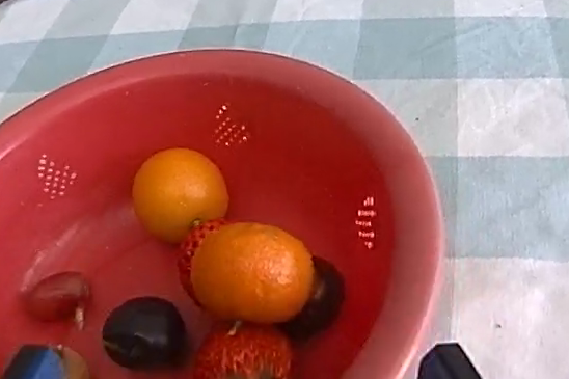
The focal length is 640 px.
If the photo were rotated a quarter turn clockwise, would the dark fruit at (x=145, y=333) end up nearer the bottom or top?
top

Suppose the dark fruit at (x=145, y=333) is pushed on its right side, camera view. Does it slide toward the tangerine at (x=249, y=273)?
no

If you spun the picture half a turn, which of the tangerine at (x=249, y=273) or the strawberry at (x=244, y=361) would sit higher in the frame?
the strawberry

